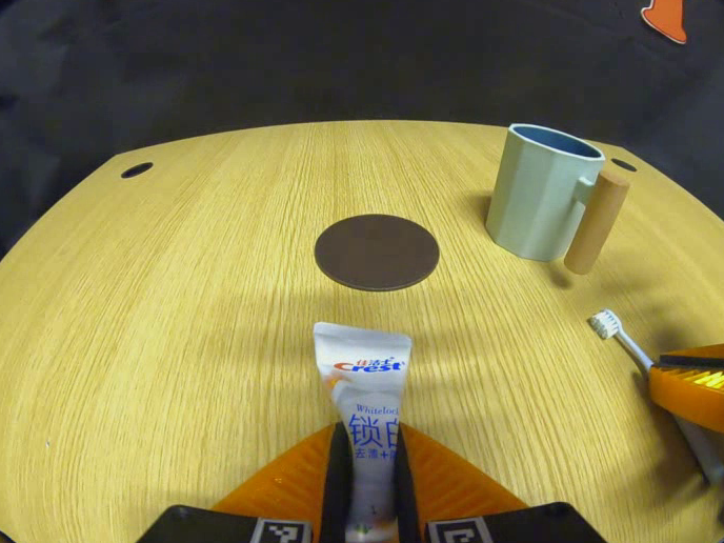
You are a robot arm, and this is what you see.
Side to side, the width of the coaster located at (377,253) is about 9 cm.
